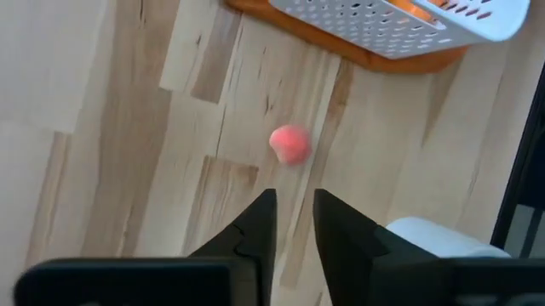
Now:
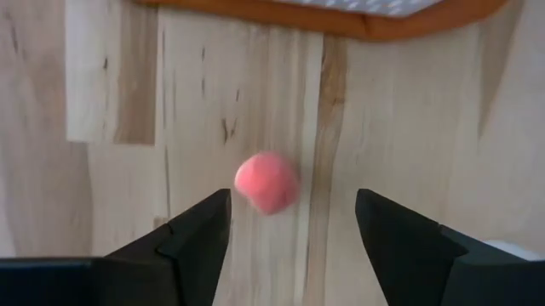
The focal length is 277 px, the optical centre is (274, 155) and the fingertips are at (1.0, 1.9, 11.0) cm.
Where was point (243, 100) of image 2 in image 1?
[282, 88]
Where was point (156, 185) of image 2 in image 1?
[212, 132]
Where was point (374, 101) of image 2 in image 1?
[363, 108]
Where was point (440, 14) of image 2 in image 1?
[412, 63]
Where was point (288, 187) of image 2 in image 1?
[303, 150]
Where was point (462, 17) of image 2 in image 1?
[424, 68]
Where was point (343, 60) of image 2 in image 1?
[350, 77]
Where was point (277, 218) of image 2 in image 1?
[288, 171]
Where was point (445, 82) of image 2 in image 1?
[408, 106]
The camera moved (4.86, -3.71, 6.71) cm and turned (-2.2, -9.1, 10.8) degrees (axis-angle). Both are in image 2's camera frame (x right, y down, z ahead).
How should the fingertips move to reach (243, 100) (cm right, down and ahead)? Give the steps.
Match in image 1: (282, 88)
Lens distortion: small
With the camera's turn undone = (282, 88) rotated by (2.2, 9.1, -10.8) degrees = (313, 71)
Disparity in x = 313 - 243 = 70 px
Pixels from centre = 313 - 274 = 39 px
Depth = (focal length · move right - pixels from centre · move ahead) / disparity = (277 · 4.86 - 39 · 6.71) / 70 = (1346.22 - 261.69) / 70 = 1084.53 / 70 = 15.5 cm
Right of the camera = (x - centre x) · depth / focal length = (243 - 274) · 15.5 / 277 = -1.7 cm
Down from the camera = (y - centre y) · depth / focal length = (100 - 155) · 15.5 / 277 = -3.1 cm
Offset = (right, down, depth) - fingertips = (-1.7, -3.1, 15.5) - (1.0, 1.9, 11.0) = (-2.7, -5.0, 4.5) cm
If I closed now, would that point be between the fingertips? no
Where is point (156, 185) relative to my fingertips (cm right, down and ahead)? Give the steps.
Match in image 1: (212, 132)
Lens distortion: small
With the camera's turn undone = (212, 132) rotated by (2.2, 9.1, -10.8) degrees = (253, 130)
Disparity in x = 253 - 156 = 97 px
Pixels from centre = 253 - 274 = -21 px
Depth = (focal length · move right - pixels from centre · move ahead) / disparity = (277 · 4.86 - (-21) · 6.71) / 97 = (1346.22 - (-140.91)) / 97 = 1487.13 / 97 = 15.3 cm
Right of the camera = (x - centre x) · depth / focal length = (156 - 274) · 15.3 / 277 = -6.5 cm
Down from the camera = (y - centre y) · depth / focal length = (185 - 155) · 15.3 / 277 = 1.7 cm
Offset = (right, down, depth) - fingertips = (-6.5, 1.7, 15.3) - (1.0, 1.9, 11.0) = (-7.5, -0.2, 4.3) cm
If I closed now, would that point be between the fingertips? no
